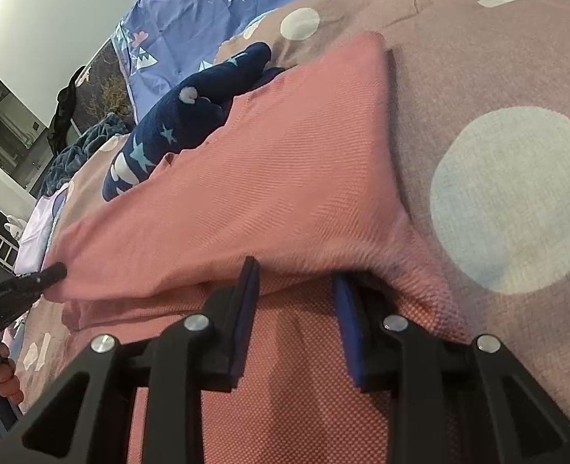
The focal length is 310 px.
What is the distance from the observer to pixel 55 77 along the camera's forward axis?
1184 mm

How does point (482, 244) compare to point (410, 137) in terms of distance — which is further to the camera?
point (410, 137)

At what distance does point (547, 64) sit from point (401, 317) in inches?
4.87

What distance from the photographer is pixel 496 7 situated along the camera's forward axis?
0.432 feet

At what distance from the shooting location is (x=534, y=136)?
7.9 cm

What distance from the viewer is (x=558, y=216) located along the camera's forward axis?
63 mm

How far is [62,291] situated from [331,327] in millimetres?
293

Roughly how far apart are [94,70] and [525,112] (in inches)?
56.03

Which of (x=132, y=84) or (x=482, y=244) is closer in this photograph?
(x=482, y=244)

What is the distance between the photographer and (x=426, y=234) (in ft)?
0.308

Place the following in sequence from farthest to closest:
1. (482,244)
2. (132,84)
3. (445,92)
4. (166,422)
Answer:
(132,84) → (445,92) → (482,244) → (166,422)

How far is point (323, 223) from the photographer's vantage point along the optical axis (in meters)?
0.112

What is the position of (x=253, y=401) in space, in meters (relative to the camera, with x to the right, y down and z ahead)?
(-0.012, 0.064, 0.104)

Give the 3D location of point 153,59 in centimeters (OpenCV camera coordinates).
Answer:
(-47.2, -58.2, 90.2)

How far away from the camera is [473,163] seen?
94 mm

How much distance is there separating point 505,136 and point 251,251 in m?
0.110

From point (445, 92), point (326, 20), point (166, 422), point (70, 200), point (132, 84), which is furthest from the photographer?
point (132, 84)

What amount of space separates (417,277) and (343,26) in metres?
0.434

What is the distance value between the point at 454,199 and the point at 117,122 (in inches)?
48.99

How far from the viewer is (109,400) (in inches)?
2.20

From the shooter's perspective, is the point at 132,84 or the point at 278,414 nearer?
the point at 278,414

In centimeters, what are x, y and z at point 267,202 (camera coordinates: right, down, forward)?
(-0.8, -1.4, 14.6)

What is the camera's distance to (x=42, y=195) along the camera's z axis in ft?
3.098
